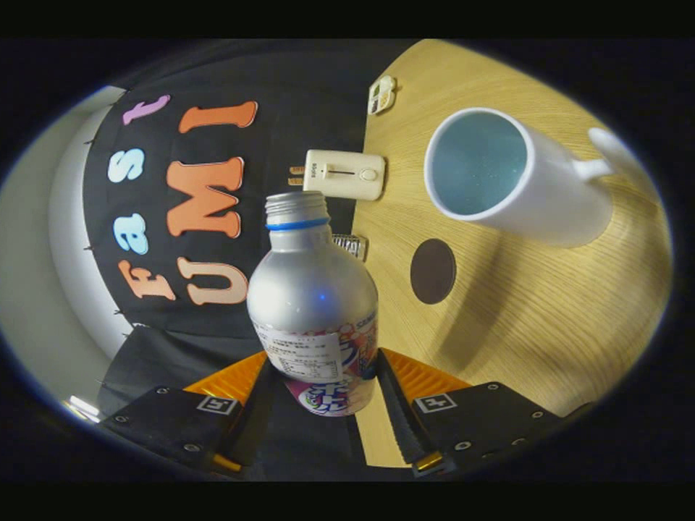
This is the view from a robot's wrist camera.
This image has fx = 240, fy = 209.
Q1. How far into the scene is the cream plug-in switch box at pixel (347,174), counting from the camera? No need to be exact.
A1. about 42 cm

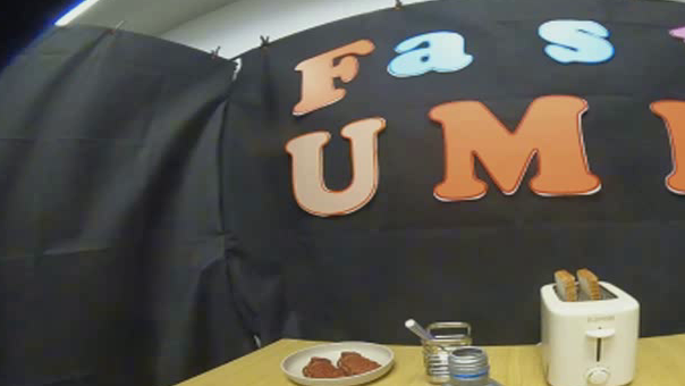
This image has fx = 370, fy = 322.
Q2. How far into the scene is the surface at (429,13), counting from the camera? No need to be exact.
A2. about 96 cm

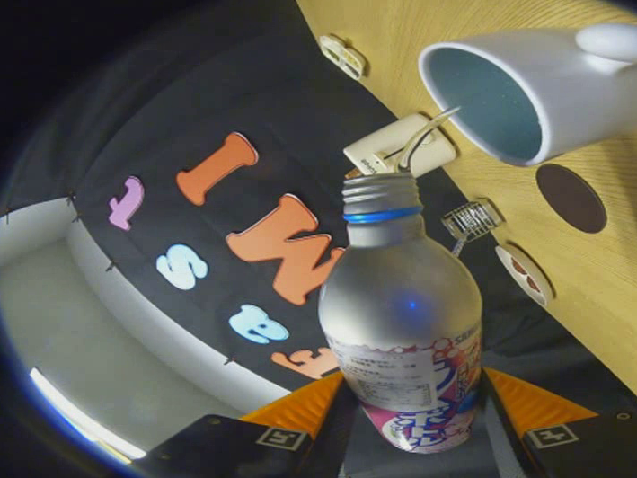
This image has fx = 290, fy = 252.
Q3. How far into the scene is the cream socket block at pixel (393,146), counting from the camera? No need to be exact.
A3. about 43 cm

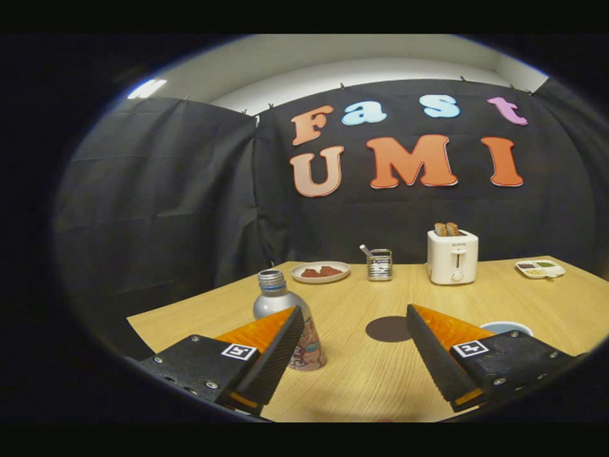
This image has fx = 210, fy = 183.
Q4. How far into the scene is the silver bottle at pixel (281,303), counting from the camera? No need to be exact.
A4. about 20 cm

